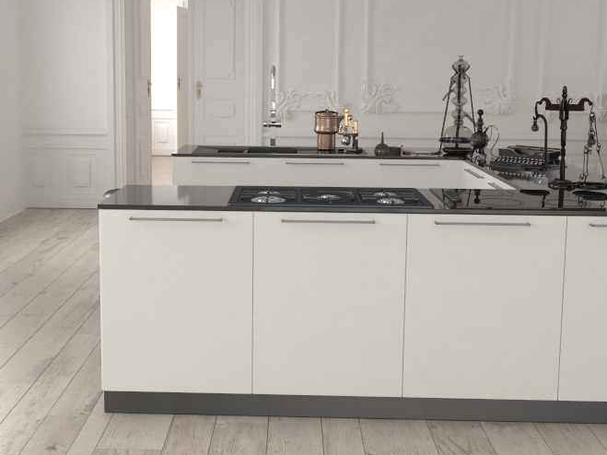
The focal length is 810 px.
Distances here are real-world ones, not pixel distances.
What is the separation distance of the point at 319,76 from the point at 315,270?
5032 mm

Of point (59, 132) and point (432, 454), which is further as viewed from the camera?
point (59, 132)

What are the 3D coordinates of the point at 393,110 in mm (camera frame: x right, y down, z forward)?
(898, -1172, 8101)

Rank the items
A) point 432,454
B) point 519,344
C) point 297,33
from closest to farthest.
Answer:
point 432,454 → point 519,344 → point 297,33

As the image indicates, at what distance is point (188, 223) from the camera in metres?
3.28

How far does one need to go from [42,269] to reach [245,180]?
1683 mm

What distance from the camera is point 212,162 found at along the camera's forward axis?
5.24 m

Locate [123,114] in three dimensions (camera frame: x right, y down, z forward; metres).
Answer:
(-1.82, -1.14, 8.11)

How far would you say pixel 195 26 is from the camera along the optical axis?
8504 millimetres

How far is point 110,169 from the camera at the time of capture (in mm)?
8168

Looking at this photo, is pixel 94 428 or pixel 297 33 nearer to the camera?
pixel 94 428

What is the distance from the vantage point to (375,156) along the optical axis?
5287 mm

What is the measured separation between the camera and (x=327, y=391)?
3427 millimetres

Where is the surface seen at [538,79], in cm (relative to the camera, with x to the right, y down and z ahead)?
(232, -147, 809)

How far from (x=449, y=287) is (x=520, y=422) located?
647 mm

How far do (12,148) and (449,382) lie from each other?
576cm

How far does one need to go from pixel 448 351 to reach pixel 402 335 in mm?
199

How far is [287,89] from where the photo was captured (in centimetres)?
808

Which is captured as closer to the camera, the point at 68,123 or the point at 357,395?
the point at 357,395

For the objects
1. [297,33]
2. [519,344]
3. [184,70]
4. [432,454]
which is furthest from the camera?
[184,70]

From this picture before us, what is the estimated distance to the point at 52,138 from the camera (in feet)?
26.7

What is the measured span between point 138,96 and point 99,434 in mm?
6039

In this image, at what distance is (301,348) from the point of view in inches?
133
